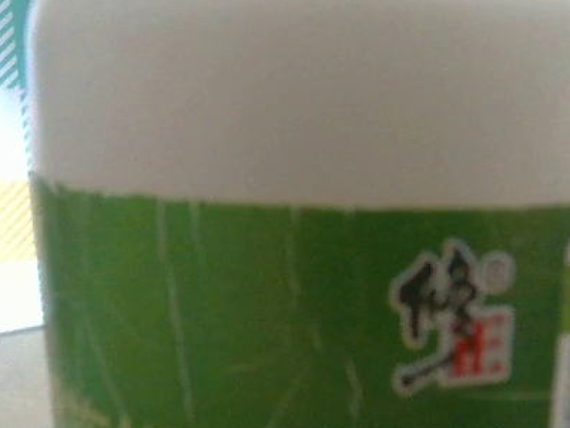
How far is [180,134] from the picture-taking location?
4.5 cm

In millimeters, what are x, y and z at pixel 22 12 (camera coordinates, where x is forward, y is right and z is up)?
(520, -236, 182)

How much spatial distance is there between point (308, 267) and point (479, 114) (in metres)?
0.018

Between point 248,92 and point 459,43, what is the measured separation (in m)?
0.017

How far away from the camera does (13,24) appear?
1.706 ft

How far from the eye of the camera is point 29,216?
22.86 inches

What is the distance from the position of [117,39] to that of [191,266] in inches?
0.76

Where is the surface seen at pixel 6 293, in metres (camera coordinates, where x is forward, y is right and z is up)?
(0.595, -0.286, -0.082)

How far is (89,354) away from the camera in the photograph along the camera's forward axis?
51mm

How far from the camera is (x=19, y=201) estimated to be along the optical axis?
572mm

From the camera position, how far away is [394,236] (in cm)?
4.3

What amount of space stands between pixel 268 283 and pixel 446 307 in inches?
0.56

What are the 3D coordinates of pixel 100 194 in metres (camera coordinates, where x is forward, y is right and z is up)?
(0.048, -0.015, 0.002)

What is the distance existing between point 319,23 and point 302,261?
1.8cm

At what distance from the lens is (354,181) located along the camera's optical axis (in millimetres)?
43

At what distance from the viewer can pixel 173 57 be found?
0.044 meters

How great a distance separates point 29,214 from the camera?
580 millimetres
